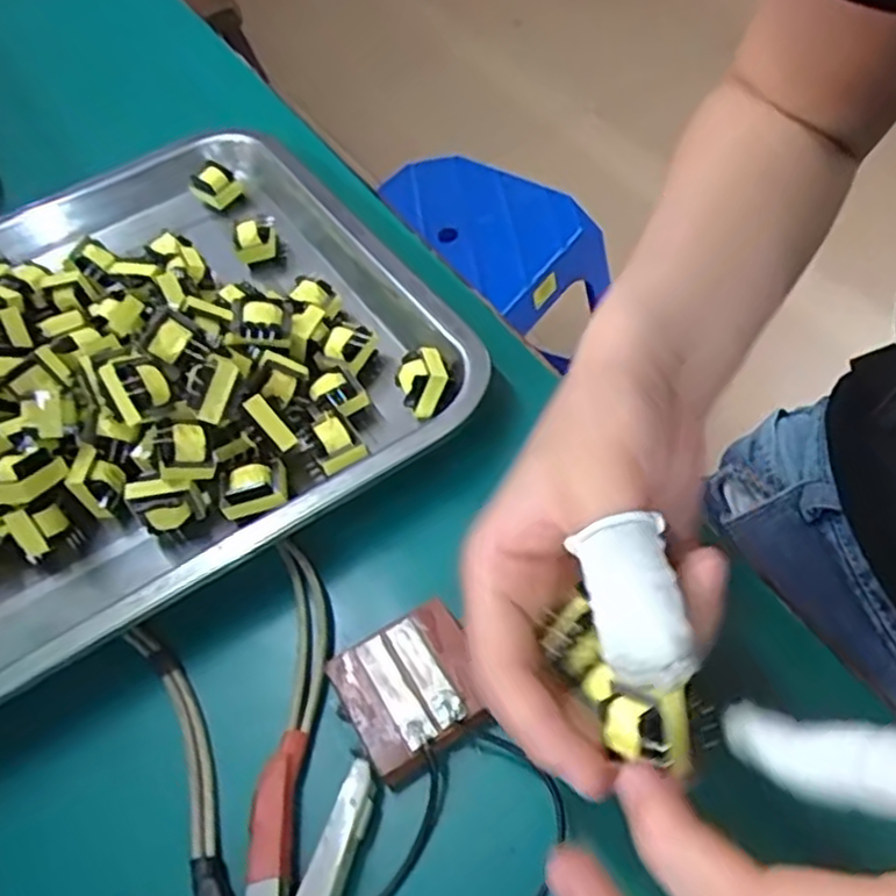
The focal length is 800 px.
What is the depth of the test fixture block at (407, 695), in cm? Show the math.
Edge pixels: (341, 711), (464, 638)
Physical size ≈ 5.1 cm
Size in the image = √((464 − 341)² + (711 − 638)²) = 143 px
Depth = focal length × physical size ÷ size in the image = 800 × 5.1 ÷ 143 = 28.5 cm
